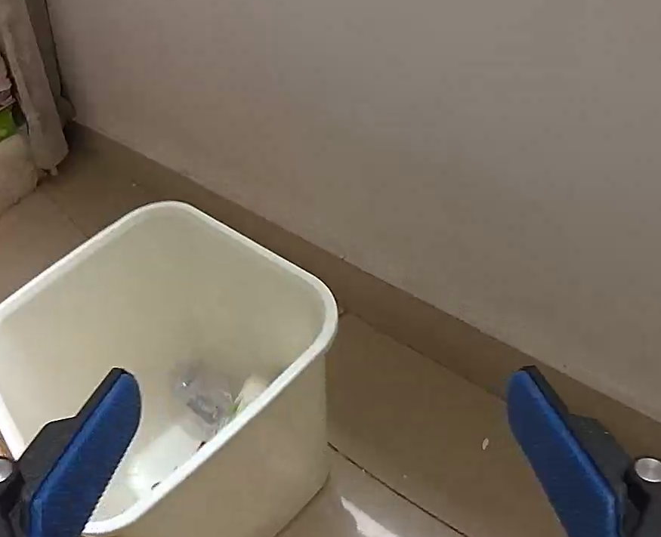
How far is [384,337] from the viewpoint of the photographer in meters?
0.591

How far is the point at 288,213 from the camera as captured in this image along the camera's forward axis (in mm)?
604

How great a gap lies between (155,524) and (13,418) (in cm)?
13.4

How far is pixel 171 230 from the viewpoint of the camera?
385 millimetres

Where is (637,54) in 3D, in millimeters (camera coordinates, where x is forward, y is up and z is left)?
(233, 137, -203)

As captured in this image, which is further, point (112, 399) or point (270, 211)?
point (270, 211)

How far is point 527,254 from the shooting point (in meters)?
0.387

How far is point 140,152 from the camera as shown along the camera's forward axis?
2.714 feet

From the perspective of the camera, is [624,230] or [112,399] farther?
[624,230]

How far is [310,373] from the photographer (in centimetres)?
26.8

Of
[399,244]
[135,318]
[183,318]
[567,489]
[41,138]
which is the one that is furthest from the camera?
[41,138]

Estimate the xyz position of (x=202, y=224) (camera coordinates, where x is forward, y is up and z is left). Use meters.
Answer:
(0.358, 0.034, 0.102)

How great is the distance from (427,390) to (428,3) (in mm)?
411

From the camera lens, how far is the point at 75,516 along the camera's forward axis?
0.229 ft

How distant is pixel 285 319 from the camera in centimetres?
33.6

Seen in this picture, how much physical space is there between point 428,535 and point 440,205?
0.327 meters

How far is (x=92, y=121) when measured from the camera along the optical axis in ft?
3.060

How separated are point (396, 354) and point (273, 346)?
23.5 centimetres

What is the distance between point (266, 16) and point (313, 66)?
0.081 meters

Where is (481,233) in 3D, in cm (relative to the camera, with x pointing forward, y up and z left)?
(41.1, 3.1, -13.8)

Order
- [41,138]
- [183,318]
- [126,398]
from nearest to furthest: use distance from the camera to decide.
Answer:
[126,398], [183,318], [41,138]

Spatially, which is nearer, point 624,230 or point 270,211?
point 624,230

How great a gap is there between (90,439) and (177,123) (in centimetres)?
67.5
